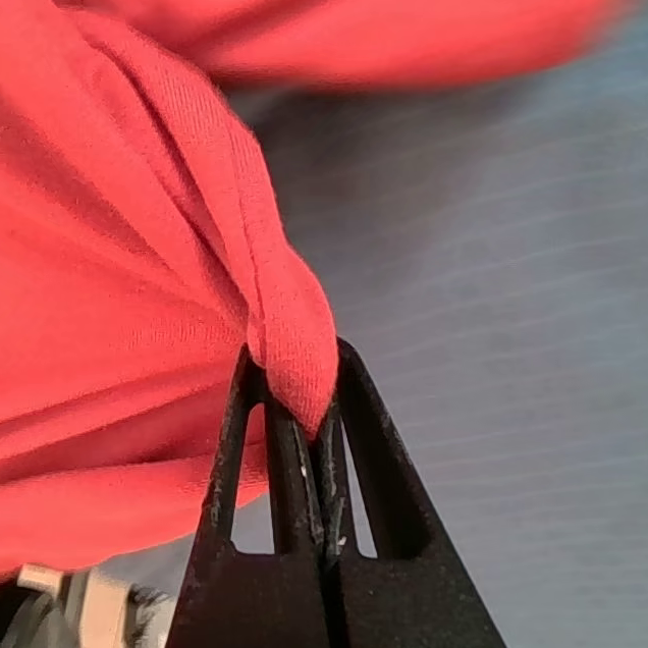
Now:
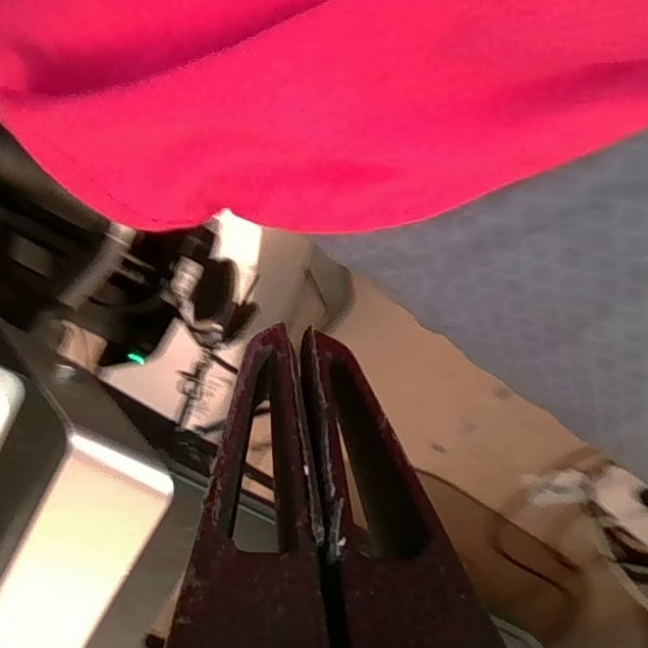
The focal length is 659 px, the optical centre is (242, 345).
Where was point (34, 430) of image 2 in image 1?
out of view
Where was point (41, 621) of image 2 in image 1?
out of view
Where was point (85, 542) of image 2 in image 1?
out of view
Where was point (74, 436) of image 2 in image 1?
out of view
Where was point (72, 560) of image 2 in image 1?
out of view
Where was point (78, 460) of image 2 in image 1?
out of view
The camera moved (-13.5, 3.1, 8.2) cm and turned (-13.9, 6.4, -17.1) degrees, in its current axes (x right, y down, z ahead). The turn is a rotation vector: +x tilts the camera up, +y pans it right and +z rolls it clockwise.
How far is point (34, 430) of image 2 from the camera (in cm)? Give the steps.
In image 1: out of view, so can't triangulate
Depth by eye: about 29.9 cm
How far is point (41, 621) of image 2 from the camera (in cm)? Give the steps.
In image 1: out of view, so can't triangulate
Depth by eye: about 33.4 cm
